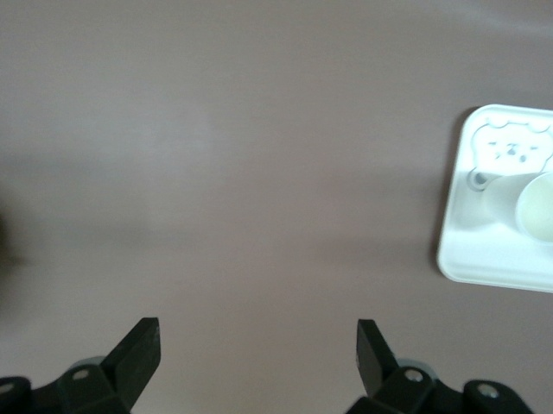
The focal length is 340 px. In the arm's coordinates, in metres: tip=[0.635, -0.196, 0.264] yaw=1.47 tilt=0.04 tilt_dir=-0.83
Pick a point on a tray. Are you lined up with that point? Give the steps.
Tray: at (484, 249)
Spot straight below the gripper: (276, 233)
Gap right in the picture ~ 0.266 m
Gap up in the picture ~ -0.023 m
Picture right, in the arm's axes = (cos(yaw), sin(yaw)) = (cos(1.47), sin(1.47)) = (0.101, 0.995)
Picture up, in the arm's axes = (-sin(yaw), cos(yaw)) = (-0.995, 0.101)
Move = gap right * picture right + gap up * picture up = 0.266 * (0.101, 0.995) + (-0.023) * (-0.995, 0.101) = (0.050, 0.262) m
New position = tip + move = (0.635, -0.196) + (0.050, 0.262) = (0.685, 0.066) m
Length of the move = sqrt(0.050**2 + 0.262**2) = 0.267 m
Lined up (within 0.02 m)? 0.267 >= 0.02, so no
